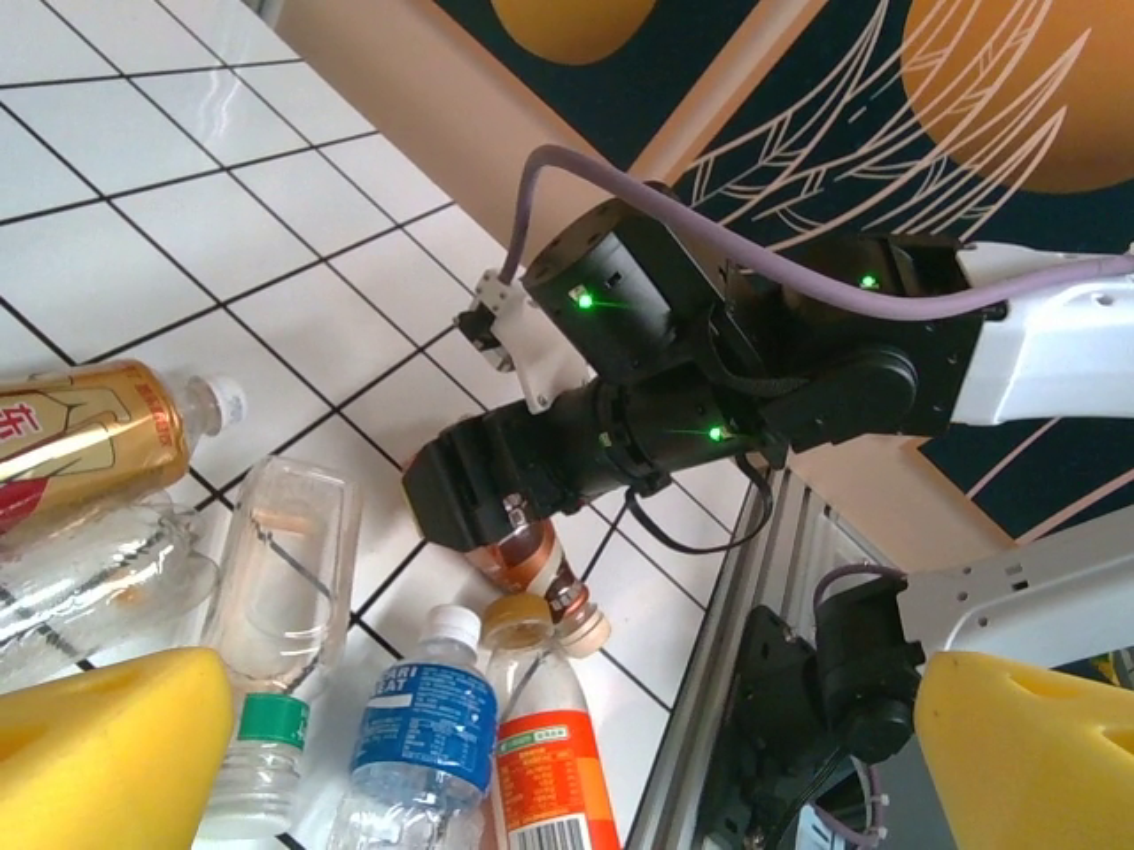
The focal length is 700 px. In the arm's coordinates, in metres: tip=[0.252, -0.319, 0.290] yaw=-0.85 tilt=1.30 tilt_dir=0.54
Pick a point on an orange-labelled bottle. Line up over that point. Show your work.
Orange-labelled bottle: pixel (550, 783)
Spot straight below the gripper: below the image
Error right in the image ~ 0.136 m
Error up in the image ~ 0.072 m
Image right, in the arm's axes = (cos(yaw), sin(yaw)) = (cos(-0.85), sin(-0.85)) = (0.660, -0.751)
Image up, in the arm's axes = (-sin(yaw), cos(yaw)) = (0.751, 0.660)
Move = error right * image right + error up * image up = 0.136 * (0.660, -0.751) + 0.072 * (0.751, 0.660) = (0.144, -0.055) m
Target = tip + move = (0.252, -0.319) + (0.144, -0.055) = (0.396, -0.374) m
Distance to move = sqrt(0.144**2 + (-0.055)**2) = 0.154 m
Lined up already (within 0.02 m)? 0.154 >= 0.02, so no
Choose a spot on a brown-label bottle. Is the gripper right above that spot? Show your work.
Brown-label bottle: pixel (93, 434)
Spot straight below the gripper: below the image
Error right in the image ~ -0.102 m
Error up in the image ~ 0.163 m
Image right, in the arm's axes = (cos(yaw), sin(yaw)) = (cos(-0.85), sin(-0.85)) = (0.660, -0.751)
Image up, in the arm's axes = (-sin(yaw), cos(yaw)) = (0.751, 0.660)
Move = error right * image right + error up * image up = -0.102 * (0.660, -0.751) + 0.163 * (0.751, 0.660) = (0.055, 0.184) m
Target = tip + move = (0.252, -0.319) + (0.055, 0.184) = (0.307, -0.135) m
Distance to move = sqrt(0.055**2 + 0.184**2) = 0.192 m
Lined up (within 0.02 m)? 0.192 >= 0.02, so no
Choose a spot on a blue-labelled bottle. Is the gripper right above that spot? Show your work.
Blue-labelled bottle: pixel (427, 735)
Spot straight below the gripper: below the image
Error right in the image ~ 0.070 m
Error up in the image ~ 0.078 m
Image right, in the arm's axes = (cos(yaw), sin(yaw)) = (cos(-0.85), sin(-0.85)) = (0.660, -0.751)
Image up, in the arm's axes = (-sin(yaw), cos(yaw)) = (0.751, 0.660)
Move = error right * image right + error up * image up = 0.070 * (0.660, -0.751) + 0.078 * (0.751, 0.660) = (0.105, -0.001) m
Target = tip + move = (0.252, -0.319) + (0.105, -0.001) = (0.357, -0.320) m
Distance to move = sqrt(0.105**2 + (-0.001)**2) = 0.105 m
Lined up (within 0.02 m)? 0.105 >= 0.02, so no
